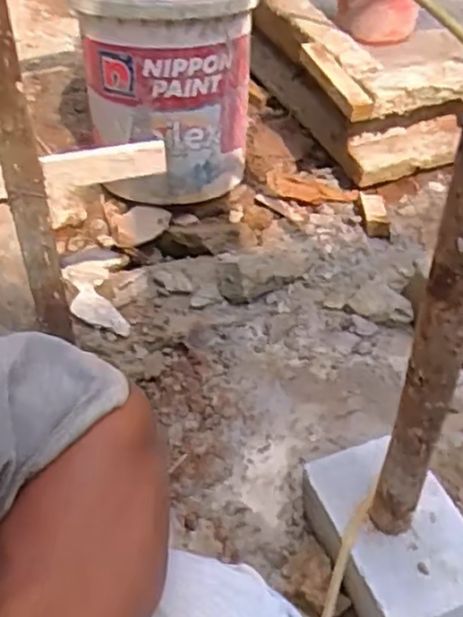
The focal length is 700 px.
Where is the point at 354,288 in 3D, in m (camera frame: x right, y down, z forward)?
(0.196, -0.032, 1.110)

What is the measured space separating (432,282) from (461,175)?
95mm

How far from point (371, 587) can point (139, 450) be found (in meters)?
0.41

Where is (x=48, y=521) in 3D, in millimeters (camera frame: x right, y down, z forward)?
(-74, 87, 290)

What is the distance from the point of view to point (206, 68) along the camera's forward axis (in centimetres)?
105.4

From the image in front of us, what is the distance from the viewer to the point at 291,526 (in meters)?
0.83

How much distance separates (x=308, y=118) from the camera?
136.5 centimetres

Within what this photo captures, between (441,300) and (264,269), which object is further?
(264,269)

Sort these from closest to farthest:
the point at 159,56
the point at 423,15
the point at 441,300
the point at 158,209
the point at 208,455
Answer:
the point at 441,300 → the point at 208,455 → the point at 159,56 → the point at 158,209 → the point at 423,15

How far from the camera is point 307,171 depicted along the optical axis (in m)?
1.33

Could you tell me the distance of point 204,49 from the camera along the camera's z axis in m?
1.03

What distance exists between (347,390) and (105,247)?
18.10 inches

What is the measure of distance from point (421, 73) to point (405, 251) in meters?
0.31

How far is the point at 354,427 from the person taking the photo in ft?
3.04

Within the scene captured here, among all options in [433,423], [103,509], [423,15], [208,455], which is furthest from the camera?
[423,15]

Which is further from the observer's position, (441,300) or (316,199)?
(316,199)

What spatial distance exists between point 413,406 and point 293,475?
330 millimetres

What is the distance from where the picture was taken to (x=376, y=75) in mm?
1158

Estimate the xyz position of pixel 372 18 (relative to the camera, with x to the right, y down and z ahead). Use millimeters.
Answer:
(336, -689, 1626)

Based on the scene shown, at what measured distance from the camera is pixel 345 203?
1256 mm

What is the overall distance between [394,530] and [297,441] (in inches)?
9.09

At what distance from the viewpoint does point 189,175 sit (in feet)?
3.80
